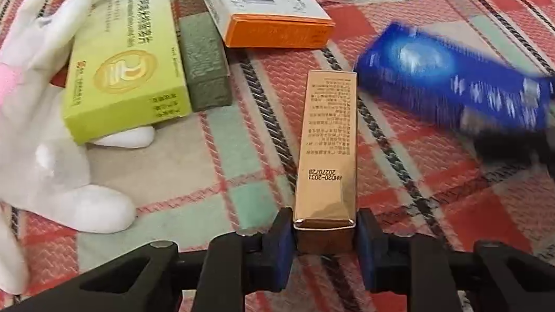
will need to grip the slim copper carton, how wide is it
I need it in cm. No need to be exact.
2 cm
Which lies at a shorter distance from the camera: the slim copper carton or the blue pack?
the slim copper carton
